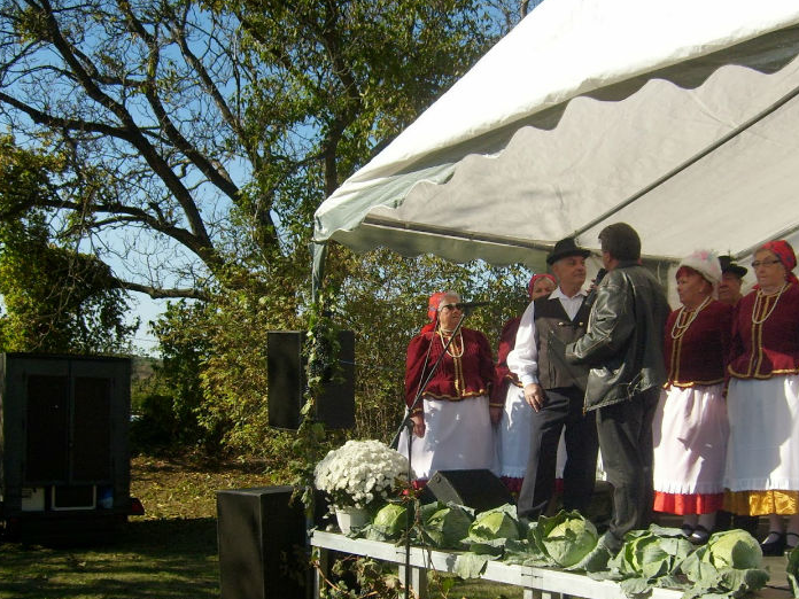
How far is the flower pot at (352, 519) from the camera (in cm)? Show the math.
Edges: (335, 515), (370, 515)
Physical size ≈ 19.3 cm
Size in the image = 370 − 335 = 35 px
Focal length ≈ 1010 px
Distance from the camera = focal length × physical size / size in the image = 1010 × 19.3 / 35 = 556.9 cm
